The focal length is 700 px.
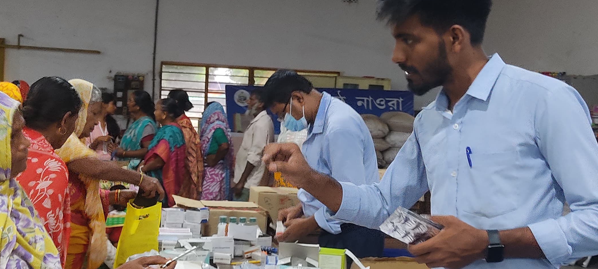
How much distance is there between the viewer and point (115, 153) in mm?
6810

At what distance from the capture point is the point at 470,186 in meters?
1.60

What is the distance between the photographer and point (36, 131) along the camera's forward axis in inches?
99.6

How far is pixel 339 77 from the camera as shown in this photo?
37.8 feet

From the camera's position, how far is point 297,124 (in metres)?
4.01

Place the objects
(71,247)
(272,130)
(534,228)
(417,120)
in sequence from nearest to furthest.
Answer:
(534,228) → (417,120) → (71,247) → (272,130)

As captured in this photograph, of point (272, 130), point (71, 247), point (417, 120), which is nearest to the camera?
point (417, 120)

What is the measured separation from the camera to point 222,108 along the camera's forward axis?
24.7ft

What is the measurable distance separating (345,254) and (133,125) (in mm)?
4369

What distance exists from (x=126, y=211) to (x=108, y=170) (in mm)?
374

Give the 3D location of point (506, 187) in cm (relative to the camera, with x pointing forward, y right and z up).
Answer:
(155, 46, -12)

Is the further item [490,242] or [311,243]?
[311,243]

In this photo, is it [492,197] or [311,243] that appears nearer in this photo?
[492,197]

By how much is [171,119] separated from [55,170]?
396cm

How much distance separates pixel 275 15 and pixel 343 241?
9.12 metres

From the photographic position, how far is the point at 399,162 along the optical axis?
6.31 feet

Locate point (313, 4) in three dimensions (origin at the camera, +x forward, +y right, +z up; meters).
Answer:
(12.18, 0.25, 2.25)

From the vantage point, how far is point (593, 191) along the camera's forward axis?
1461 millimetres

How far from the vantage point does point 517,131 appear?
5.09ft

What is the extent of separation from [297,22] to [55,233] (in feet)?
32.9

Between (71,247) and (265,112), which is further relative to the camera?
(265,112)

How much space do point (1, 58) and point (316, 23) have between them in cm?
526

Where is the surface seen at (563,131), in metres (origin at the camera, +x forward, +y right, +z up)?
(1.50, 0.56, 0.01)
